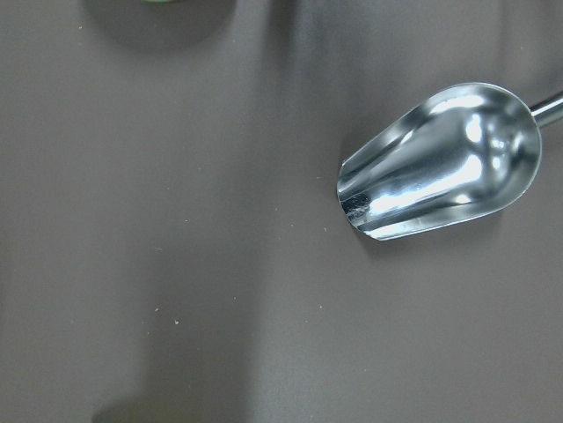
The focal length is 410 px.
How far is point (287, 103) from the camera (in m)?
0.34
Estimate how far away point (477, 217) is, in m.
0.30
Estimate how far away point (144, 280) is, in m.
0.33
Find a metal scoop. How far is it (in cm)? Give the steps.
Position in the image: (458, 159)
Edge pixels: (337, 186), (538, 131)
Span in pixels = √((538 − 337)² + (186 − 131)²) = 208 px
True span ≈ 14.7 cm
Depth = focal length × true span / span in pixels = 410 × 14.7 / 208 = 29.0 cm
